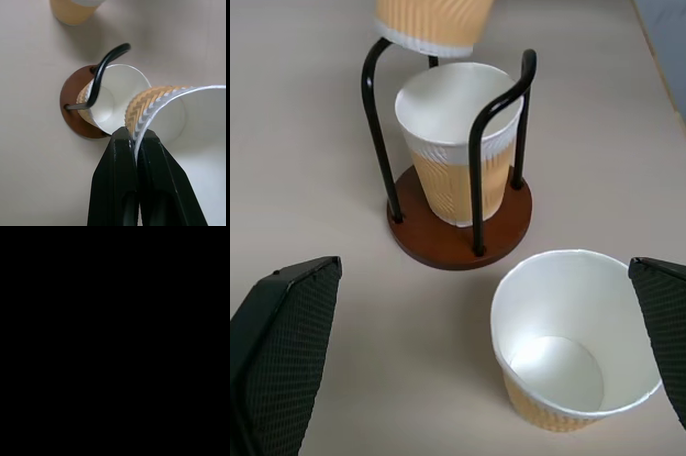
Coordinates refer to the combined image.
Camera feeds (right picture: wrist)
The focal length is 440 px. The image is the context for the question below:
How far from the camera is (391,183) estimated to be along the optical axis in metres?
0.27

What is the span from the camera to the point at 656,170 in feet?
1.10

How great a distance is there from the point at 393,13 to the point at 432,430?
8.40 inches

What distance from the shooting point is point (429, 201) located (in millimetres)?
287

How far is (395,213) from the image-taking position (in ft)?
0.97

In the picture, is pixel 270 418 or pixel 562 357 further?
pixel 562 357

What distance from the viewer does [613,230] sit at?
305mm

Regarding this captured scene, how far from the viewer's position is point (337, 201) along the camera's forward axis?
12.82 inches

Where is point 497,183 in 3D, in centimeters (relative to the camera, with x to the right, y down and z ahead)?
(2.4, -2.6, 26.4)

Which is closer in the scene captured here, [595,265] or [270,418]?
[270,418]

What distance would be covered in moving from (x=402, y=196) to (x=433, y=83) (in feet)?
0.29

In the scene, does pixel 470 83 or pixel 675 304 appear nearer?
pixel 675 304

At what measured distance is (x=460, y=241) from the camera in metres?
0.29

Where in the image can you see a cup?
[455, 137]

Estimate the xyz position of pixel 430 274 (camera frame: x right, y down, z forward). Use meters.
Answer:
(-0.018, 0.031, 0.288)

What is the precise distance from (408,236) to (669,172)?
0.20m

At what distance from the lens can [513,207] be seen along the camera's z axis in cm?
30.7

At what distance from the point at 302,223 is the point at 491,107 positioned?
18.1 centimetres
